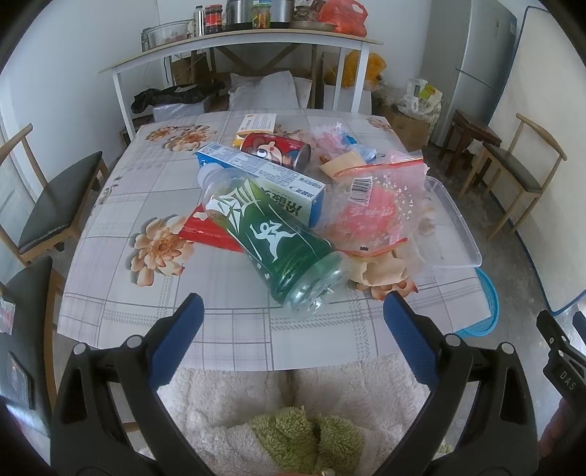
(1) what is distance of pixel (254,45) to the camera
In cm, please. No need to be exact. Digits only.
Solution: 135
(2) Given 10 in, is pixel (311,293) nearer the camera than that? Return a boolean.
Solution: True
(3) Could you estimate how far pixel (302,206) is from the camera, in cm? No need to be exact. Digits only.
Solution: 25
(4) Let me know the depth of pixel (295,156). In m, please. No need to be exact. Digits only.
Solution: 0.29
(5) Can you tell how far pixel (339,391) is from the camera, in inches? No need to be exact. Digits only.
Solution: 7
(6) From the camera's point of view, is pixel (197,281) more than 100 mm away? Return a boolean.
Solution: True
